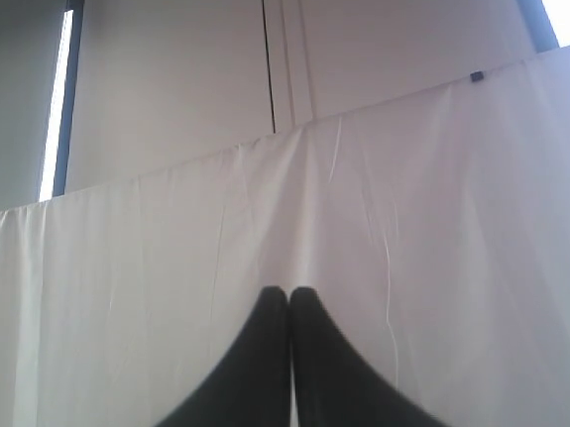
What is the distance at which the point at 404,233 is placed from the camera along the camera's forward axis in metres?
0.835

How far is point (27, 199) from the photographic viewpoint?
1.450 metres

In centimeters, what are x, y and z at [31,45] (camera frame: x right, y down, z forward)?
(-84.2, -55.9, 160.4)

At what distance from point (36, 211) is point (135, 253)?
1.131ft

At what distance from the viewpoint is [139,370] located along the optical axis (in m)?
1.000

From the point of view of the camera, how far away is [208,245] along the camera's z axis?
1.012 m

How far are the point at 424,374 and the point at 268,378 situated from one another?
0.761 m

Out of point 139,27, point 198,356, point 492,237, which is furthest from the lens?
point 139,27

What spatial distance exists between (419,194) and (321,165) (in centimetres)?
19.2

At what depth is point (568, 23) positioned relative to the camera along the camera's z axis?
3.003ft

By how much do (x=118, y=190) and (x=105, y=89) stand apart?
13.65 inches

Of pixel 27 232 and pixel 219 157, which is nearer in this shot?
pixel 219 157

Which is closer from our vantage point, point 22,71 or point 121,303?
point 121,303

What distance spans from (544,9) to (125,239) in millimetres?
977

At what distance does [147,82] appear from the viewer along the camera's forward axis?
1.278 meters

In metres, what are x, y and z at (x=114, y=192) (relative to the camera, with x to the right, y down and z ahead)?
(-0.406, -0.050, 1.160)

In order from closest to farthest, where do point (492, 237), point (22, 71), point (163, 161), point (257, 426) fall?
point (257, 426), point (492, 237), point (163, 161), point (22, 71)

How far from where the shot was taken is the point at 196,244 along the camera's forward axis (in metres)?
1.025

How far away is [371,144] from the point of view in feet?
2.997

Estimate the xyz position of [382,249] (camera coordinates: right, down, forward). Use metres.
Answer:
(0.166, 0.061, 0.842)

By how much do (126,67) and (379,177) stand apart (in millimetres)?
818

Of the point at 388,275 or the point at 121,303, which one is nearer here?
the point at 388,275

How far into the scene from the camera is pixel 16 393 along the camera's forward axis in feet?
3.567
